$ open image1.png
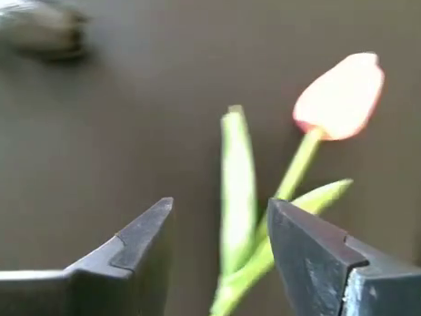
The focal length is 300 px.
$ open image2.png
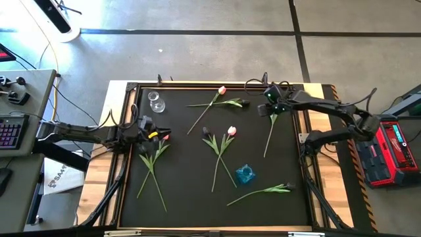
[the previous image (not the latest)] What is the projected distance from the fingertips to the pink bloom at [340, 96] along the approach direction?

Approx. 6.1 cm.

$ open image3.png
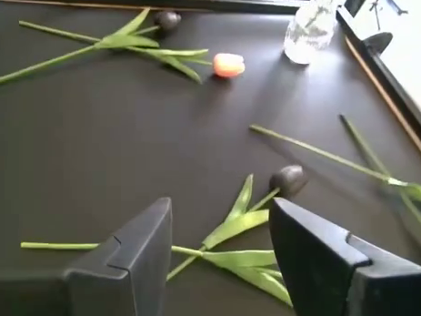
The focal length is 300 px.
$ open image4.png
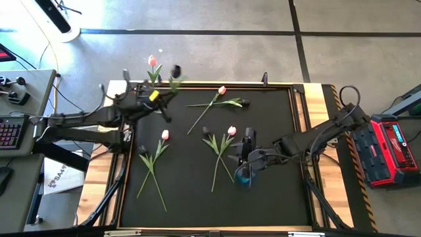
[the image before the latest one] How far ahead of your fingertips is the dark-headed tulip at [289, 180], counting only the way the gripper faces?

Something like 21.8 cm.

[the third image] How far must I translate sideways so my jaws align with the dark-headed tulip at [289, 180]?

Best guess: 9.5 cm right.

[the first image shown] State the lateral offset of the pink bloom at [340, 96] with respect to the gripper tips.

6.4 cm right, roughly.

